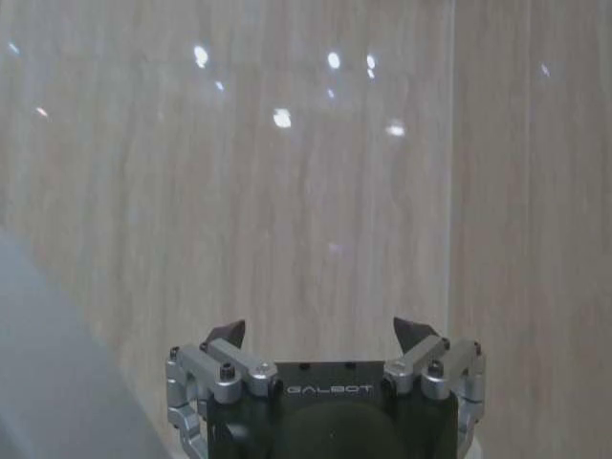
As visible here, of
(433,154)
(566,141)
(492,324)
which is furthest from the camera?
(433,154)

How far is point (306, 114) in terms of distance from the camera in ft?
2.094

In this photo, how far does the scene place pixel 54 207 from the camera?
66.0 cm

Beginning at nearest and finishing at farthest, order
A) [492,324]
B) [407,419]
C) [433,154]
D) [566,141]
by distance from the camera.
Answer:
[407,419] → [566,141] → [492,324] → [433,154]

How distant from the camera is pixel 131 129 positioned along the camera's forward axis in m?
0.661

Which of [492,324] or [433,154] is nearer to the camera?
[492,324]

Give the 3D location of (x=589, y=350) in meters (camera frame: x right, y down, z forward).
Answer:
(0.245, 0.076, 0.270)

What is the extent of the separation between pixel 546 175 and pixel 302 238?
39.8 centimetres

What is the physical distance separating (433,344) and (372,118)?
529mm

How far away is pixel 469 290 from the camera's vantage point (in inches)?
19.97

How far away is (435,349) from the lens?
15.0 cm

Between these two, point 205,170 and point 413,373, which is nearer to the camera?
point 413,373

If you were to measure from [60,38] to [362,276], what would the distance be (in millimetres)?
774

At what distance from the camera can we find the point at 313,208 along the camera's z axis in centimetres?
62.6

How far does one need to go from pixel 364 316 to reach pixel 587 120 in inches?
15.76

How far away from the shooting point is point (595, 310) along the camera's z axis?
267 millimetres

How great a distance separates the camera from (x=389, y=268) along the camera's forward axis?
605mm

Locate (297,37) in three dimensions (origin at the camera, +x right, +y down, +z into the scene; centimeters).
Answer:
(-2.4, -31.0, 65.0)

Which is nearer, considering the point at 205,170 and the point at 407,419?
the point at 407,419

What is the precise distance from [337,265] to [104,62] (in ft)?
1.986

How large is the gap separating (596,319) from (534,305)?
3.20 inches

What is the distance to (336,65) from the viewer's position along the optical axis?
64.1 cm

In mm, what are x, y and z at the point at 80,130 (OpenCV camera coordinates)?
(-496, -170, 670)
